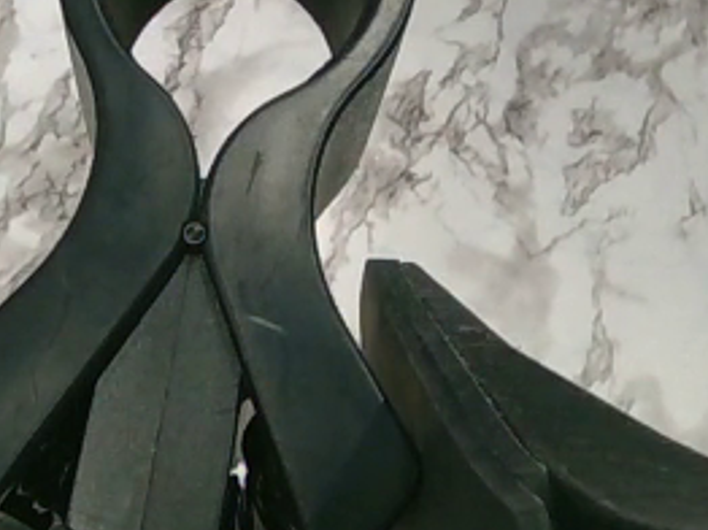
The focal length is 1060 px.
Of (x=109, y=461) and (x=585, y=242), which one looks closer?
(x=109, y=461)

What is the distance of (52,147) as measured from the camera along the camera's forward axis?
1.565 feet

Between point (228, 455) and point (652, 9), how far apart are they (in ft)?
1.777

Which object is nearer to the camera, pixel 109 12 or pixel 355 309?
pixel 109 12

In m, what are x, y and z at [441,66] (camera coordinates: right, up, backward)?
(0.045, 0.103, -0.546)

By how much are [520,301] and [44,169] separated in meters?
0.225

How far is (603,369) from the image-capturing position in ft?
1.604

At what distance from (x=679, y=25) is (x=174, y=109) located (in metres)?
0.529

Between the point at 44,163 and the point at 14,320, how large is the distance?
38.4 centimetres

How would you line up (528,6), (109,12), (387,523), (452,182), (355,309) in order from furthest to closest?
(528,6), (452,182), (355,309), (109,12), (387,523)

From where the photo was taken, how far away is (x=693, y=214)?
0.537 meters

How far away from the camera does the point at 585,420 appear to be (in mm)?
93

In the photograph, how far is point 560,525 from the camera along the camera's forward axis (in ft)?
0.233

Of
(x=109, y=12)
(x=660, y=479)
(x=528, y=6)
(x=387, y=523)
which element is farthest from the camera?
(x=528, y=6)

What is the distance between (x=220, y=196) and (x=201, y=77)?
41.2cm

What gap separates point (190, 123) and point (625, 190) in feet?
0.708

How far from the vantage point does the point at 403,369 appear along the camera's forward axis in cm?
11.7

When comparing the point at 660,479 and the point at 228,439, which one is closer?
the point at 660,479

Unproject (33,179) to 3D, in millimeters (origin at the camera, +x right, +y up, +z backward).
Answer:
(-146, 38, -468)

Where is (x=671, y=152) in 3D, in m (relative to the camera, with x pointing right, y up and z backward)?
(0.159, 0.058, -0.552)

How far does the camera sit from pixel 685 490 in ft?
0.250

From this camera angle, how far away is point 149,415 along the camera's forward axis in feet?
0.359

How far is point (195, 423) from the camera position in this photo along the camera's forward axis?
0.110 meters
